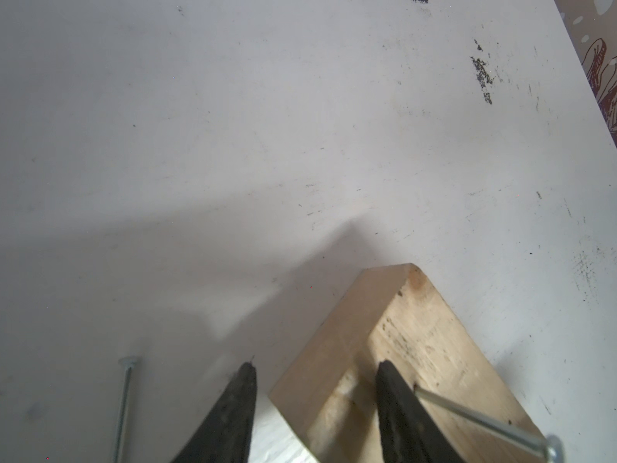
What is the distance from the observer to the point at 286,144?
145mm

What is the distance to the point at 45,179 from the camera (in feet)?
0.329

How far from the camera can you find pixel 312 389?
9.4 cm

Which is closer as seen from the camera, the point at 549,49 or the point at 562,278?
the point at 562,278

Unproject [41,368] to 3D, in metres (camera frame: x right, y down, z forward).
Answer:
(-0.091, 0.044, 0.091)

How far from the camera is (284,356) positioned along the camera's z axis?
124 mm

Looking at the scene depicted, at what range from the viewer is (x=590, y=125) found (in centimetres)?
34.7

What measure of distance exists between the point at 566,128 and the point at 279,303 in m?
0.410

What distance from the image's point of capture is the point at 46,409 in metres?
0.090

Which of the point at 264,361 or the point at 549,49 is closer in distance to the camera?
the point at 264,361

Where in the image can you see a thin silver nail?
(486, 419)

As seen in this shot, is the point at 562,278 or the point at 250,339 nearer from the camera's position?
the point at 250,339

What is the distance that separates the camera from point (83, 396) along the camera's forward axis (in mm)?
94

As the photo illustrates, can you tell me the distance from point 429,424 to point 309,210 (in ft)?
0.329

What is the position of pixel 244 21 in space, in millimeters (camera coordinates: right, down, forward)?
(-37, -114, 149)

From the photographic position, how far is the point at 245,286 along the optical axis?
12.3 centimetres

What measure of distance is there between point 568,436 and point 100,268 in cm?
32.9

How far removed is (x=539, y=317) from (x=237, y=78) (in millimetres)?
282
